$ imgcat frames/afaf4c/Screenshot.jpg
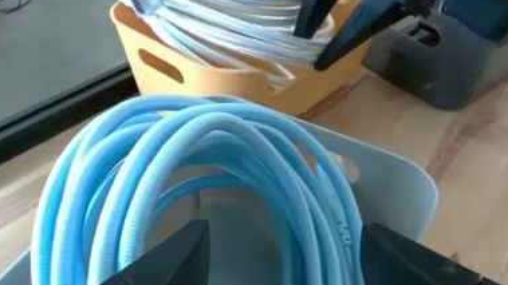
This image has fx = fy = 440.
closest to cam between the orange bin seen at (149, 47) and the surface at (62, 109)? The orange bin seen at (149, 47) is in front.
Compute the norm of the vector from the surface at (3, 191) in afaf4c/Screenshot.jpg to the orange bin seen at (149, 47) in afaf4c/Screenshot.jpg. They're about 140 millimetres apart.
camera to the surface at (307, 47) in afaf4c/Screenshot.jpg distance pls About 302 millimetres from the camera.
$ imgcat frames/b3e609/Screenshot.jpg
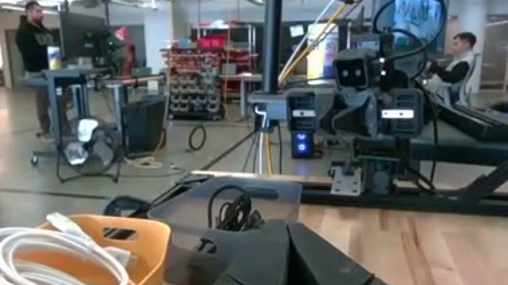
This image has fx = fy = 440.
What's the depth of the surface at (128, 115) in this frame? The depth is 3828 millimetres.
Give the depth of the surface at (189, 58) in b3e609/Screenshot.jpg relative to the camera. Roughly 4526 millimetres from the viewpoint.
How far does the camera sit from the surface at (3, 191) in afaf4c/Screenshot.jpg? The camera is 290 millimetres from the surface at (3, 191) in afaf4c/Screenshot.jpg.
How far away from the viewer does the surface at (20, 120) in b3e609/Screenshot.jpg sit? About 4518 millimetres.
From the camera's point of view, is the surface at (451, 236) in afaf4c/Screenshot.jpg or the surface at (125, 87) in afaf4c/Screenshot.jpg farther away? I think the surface at (125, 87) in afaf4c/Screenshot.jpg.
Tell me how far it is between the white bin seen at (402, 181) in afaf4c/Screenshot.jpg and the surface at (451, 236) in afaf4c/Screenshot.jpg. About 98 millimetres, straight-line.
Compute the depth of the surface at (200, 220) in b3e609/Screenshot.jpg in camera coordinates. Depth: 566 millimetres.
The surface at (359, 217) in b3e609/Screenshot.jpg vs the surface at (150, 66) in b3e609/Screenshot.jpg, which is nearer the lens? The surface at (359, 217) in b3e609/Screenshot.jpg, by the look of it.
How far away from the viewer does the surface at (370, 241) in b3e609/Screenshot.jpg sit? Close to 600 millimetres.
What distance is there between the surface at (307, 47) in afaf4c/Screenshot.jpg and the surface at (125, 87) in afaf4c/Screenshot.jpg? Just about 162 millimetres.
